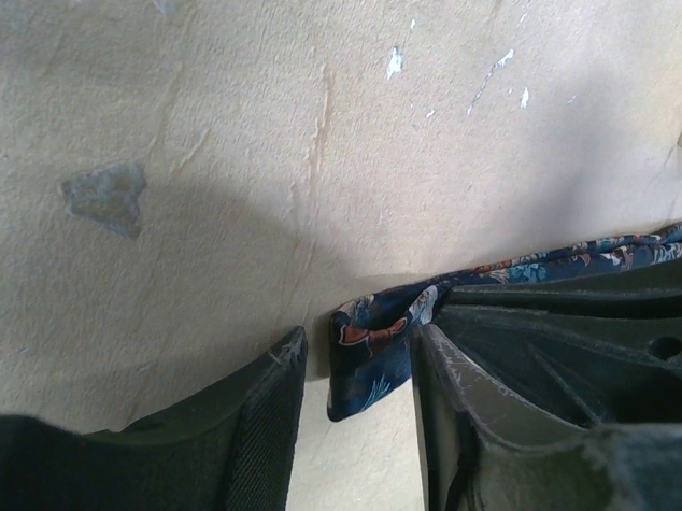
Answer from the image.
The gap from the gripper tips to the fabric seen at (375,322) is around 1.5 cm.
